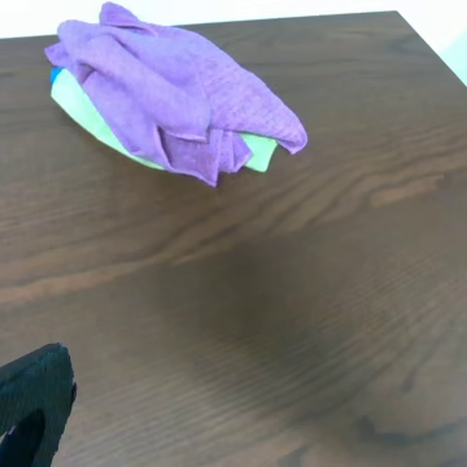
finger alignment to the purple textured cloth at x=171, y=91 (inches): left by 3.6 / up by 1.2
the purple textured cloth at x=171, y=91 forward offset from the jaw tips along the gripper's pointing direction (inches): 12.4
